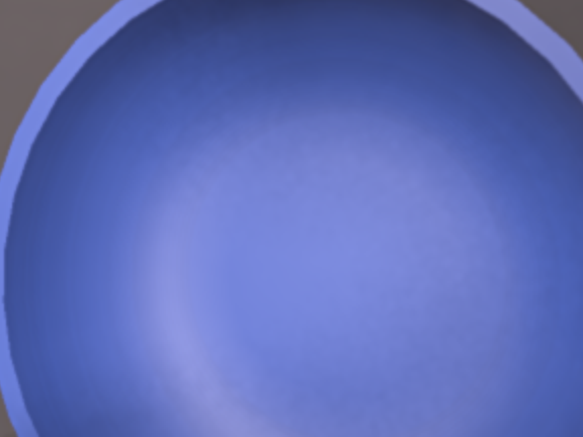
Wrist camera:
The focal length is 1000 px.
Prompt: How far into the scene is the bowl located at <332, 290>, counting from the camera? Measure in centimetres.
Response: Close to 15.1 cm.

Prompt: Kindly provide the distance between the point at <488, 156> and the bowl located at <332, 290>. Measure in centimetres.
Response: ~3.1 cm

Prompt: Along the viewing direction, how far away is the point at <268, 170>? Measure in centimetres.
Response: Roughly 15.2 cm.

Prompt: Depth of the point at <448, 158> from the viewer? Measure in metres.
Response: Roughly 0.143 m from the viewpoint.

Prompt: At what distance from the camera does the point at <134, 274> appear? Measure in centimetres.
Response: Its depth is about 15.8 cm.

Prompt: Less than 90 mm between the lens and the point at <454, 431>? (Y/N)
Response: N

